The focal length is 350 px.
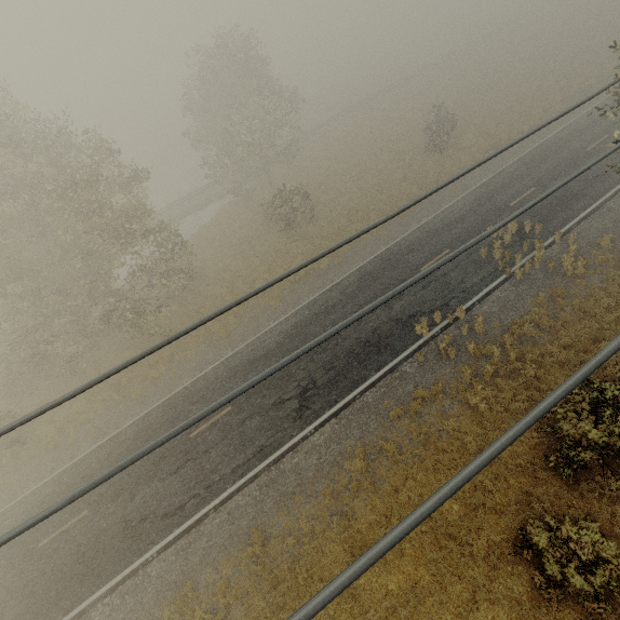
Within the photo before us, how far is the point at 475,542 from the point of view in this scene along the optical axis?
34.5 ft

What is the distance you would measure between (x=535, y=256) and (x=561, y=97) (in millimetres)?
22412

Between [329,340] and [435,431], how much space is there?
6.78 m

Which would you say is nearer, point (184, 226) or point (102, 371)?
point (102, 371)

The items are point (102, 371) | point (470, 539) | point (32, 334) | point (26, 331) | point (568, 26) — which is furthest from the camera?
point (568, 26)

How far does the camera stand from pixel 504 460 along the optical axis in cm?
1189

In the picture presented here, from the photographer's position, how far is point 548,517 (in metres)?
9.35

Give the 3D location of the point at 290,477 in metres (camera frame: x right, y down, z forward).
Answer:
(-0.78, 6.61, 13.89)

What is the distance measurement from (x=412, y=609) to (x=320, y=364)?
9494 mm

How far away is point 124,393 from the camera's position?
20.9m

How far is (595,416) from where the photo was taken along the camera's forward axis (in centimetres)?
997

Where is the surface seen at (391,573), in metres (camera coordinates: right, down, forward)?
(2.52, 8.06, 10.86)

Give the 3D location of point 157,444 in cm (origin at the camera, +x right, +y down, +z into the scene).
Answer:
(-107, 94, 247)

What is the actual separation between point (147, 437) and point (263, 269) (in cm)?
1319

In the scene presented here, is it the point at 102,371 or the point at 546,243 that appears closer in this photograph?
the point at 546,243

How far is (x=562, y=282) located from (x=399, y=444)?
1087 centimetres

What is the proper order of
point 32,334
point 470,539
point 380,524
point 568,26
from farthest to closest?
point 568,26, point 32,334, point 380,524, point 470,539

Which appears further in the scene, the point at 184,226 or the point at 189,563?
the point at 184,226

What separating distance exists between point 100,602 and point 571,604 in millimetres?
15120

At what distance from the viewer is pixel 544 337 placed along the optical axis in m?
14.4
